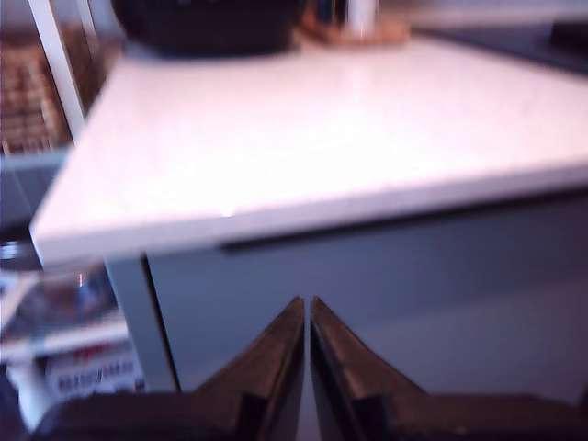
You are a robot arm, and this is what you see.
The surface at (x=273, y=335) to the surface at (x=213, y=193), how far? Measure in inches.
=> 5
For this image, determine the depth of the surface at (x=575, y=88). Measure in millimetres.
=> 389
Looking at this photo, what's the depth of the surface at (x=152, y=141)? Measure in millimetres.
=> 287
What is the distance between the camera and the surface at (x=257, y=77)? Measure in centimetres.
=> 46
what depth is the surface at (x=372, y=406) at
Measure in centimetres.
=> 6
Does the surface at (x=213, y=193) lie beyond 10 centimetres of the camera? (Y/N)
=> Y
